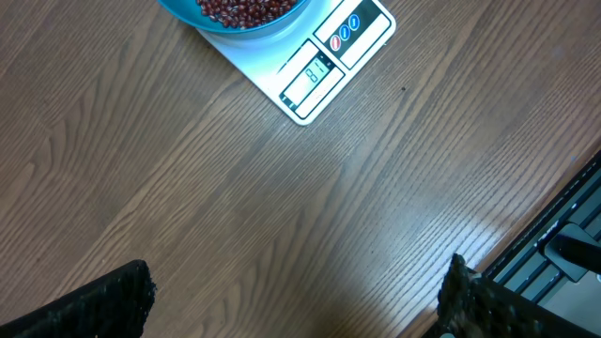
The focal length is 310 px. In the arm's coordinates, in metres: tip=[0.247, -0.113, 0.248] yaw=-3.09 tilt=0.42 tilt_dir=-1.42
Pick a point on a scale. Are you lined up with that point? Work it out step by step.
Scale: pixel (301, 57)
Spot straight below the gripper: (311, 190)
Error right in the image ≈ -0.012 m
Error up in the image ≈ 0.145 m
Image right, in the arm's axes = (cos(yaw), sin(yaw)) = (cos(-3.09), sin(-3.09)) = (-0.999, -0.052)
Image up, in the arm's axes = (-sin(yaw), cos(yaw)) = (0.052, -0.999)
Move = error right × image right + error up × image up = -0.012 × (-0.999, -0.052) + 0.145 × (0.052, -0.999) = (0.020, -0.144) m
Target = tip + move = (0.247, -0.113) + (0.020, -0.144) = (0.267, -0.257) m
Length of the move = √(0.020² + (-0.144)²) = 0.145 m
Lined up (within 0.02 m)? 0.145 ≥ 0.02, so no
